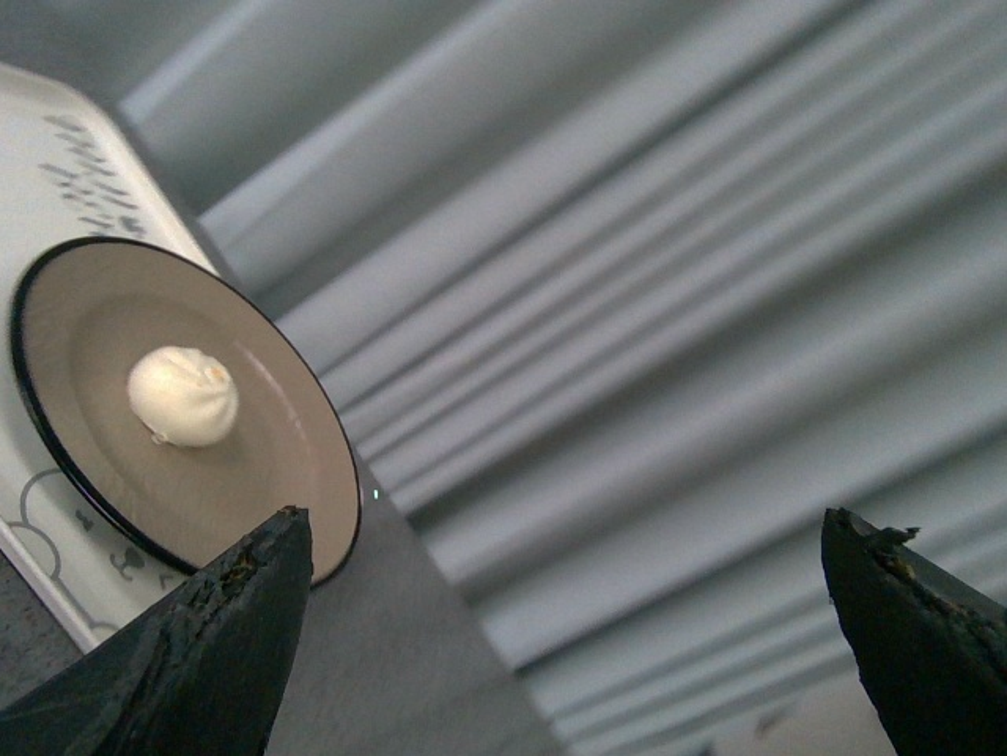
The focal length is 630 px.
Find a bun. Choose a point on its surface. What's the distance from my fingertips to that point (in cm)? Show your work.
Where the fingertips would meet: at (553, 526), depth ≈ 10.0 cm
Bun: at (181, 396), depth ≈ 31.7 cm
Ahead = object depth - fingertip depth = 31.7 - 10.0 = 21.7 cm
Right of the fingertips ≈ -17.2 cm
Down from the fingertips ≈ -1.7 cm
Total distance = √(ahead² + right² + down²) = √(21.7² + (-17.2)² + (-1.7)²) = 27.7 cm
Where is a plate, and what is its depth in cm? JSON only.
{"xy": [95, 315], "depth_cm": 31.6}
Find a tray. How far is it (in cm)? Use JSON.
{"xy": [49, 174], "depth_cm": 41.7}
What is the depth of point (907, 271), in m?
0.475
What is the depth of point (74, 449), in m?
0.260
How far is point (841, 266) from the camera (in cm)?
48.1
